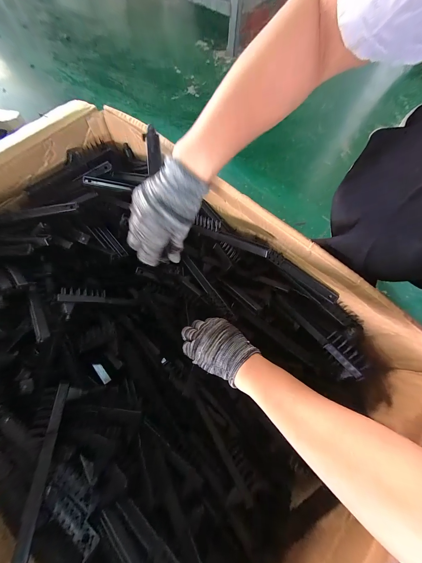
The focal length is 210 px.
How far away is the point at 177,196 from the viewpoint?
0.236m

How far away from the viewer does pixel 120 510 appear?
25.6cm

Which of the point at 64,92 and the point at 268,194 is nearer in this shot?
the point at 268,194

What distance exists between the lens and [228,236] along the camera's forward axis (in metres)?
0.390

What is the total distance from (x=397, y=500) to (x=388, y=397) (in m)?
0.229

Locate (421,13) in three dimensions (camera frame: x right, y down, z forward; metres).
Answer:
(0.159, -0.201, 0.154)

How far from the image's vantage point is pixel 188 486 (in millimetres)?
294

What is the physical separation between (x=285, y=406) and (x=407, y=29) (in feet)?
1.138

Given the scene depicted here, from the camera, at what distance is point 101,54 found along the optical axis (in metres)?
0.822

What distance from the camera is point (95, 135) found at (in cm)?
41.7

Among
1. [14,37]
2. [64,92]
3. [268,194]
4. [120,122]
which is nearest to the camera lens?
[120,122]

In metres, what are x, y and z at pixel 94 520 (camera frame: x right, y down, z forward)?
(-0.144, 0.294, 0.252)

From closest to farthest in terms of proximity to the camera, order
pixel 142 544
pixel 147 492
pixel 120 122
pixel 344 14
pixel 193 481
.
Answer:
pixel 344 14 < pixel 142 544 < pixel 147 492 < pixel 193 481 < pixel 120 122

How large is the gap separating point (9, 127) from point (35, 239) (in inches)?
29.98

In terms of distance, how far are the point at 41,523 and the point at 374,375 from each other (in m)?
0.493

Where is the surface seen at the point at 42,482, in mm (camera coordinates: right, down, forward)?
(-205, 245, 250)

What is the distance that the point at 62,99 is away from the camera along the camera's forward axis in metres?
0.832

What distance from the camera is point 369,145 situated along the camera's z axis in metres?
0.231

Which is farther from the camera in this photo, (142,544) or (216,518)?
(216,518)

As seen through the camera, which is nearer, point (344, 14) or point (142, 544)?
point (344, 14)

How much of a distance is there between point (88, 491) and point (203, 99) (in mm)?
1148

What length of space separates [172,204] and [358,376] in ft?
1.197

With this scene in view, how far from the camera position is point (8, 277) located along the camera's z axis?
32.1cm
